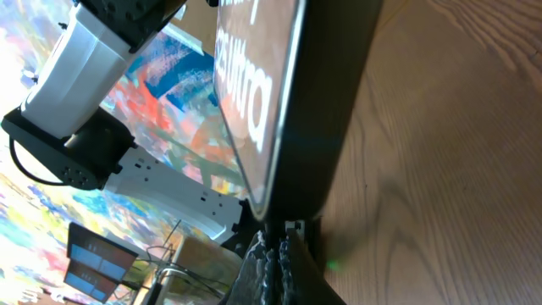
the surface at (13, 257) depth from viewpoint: 219.3 cm
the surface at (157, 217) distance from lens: 156.1 cm
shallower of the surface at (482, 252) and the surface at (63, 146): the surface at (482, 252)
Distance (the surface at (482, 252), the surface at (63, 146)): 48.4 cm
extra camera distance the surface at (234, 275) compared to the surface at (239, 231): 129.7 cm
